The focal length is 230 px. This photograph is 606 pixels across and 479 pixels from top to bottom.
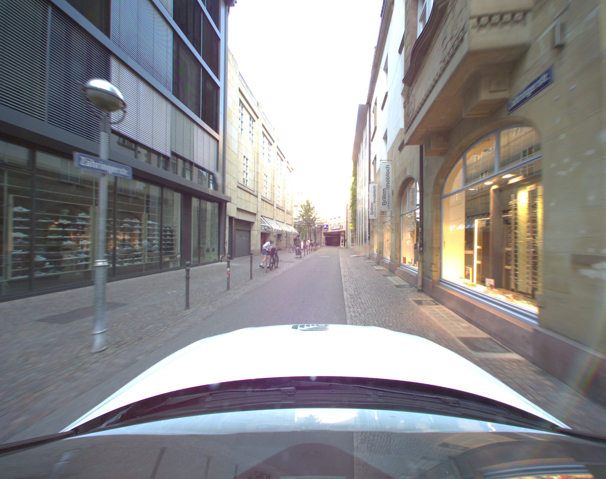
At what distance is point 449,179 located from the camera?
5.81 m

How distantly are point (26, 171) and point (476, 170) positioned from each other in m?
11.7

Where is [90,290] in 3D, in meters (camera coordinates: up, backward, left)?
(-1.48, -6.53, 6.24)

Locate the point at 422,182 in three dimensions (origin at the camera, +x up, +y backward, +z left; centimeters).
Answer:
(157, -650, -331)

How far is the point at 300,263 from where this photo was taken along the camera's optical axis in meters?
16.0

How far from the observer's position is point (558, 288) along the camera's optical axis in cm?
245

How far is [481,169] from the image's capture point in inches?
249

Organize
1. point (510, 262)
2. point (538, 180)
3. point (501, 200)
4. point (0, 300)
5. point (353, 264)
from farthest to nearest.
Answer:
point (353, 264)
point (0, 300)
point (501, 200)
point (510, 262)
point (538, 180)

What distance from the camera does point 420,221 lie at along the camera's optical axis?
6393mm

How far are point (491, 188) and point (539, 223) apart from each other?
6.31 feet

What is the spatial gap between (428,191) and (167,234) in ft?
34.8

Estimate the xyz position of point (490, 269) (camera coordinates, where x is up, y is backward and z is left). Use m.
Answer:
(-0.59, -4.30, -3.48)

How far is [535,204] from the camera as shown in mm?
2724

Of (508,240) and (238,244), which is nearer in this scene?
(508,240)

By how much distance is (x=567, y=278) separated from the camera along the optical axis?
2.35 meters

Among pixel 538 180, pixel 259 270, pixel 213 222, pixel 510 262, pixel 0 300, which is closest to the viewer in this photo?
pixel 538 180

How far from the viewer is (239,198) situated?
17429mm

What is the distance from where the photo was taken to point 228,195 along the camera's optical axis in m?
15.6

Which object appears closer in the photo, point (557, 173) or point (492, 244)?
point (557, 173)

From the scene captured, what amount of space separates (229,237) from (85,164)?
535 inches

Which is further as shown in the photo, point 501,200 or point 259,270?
point 259,270

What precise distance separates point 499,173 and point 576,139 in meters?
1.46

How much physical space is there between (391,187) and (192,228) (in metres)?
10.2
